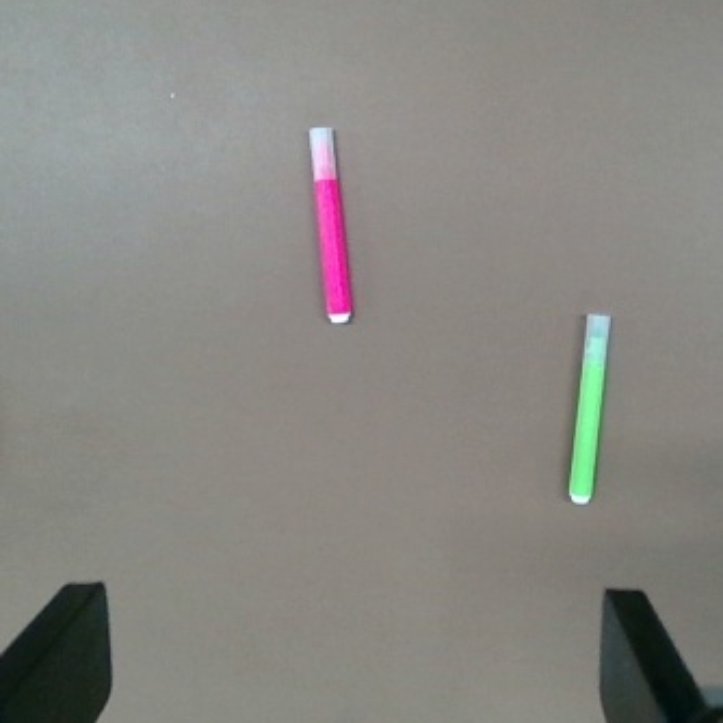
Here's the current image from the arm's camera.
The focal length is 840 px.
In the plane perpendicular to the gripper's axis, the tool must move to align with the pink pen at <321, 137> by 2.1 in to the left and 4.9 in up.
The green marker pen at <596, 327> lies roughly 17.1 in from the fingertips.
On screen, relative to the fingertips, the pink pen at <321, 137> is higher.
